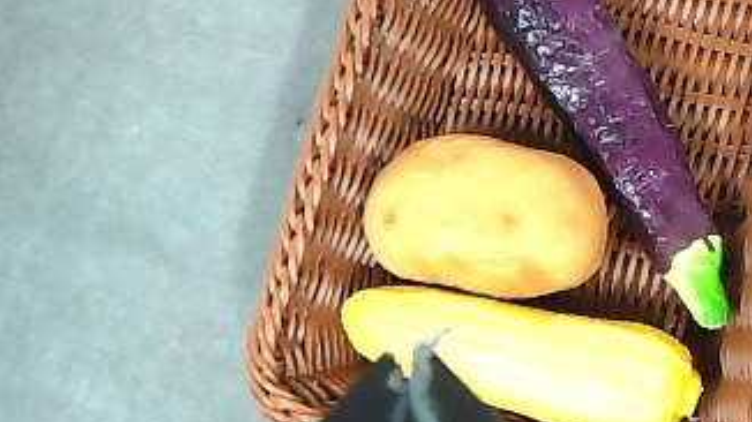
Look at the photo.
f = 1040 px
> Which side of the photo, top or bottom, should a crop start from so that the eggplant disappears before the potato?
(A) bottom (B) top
B
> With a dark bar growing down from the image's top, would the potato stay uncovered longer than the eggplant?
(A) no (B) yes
B
